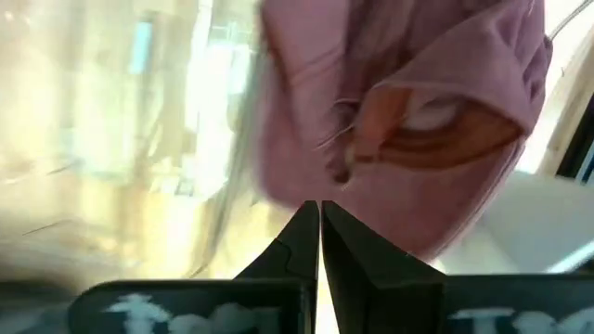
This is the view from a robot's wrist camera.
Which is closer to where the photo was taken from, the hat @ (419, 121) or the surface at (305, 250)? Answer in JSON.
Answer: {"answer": "surface at (305, 250)"}
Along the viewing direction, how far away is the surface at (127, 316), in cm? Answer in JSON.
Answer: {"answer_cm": 3.6}
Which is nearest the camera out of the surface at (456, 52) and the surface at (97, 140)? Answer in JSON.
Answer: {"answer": "surface at (456, 52)"}
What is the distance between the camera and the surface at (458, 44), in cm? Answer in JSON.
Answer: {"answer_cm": 14.0}
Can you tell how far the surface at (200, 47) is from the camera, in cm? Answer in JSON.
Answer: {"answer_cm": 25.1}
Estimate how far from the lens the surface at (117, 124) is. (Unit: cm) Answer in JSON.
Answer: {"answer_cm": 26.3}
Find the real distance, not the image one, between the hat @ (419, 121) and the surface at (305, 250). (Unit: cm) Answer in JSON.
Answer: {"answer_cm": 15.3}
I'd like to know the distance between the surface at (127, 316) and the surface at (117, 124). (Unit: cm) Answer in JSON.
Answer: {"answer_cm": 27.0}
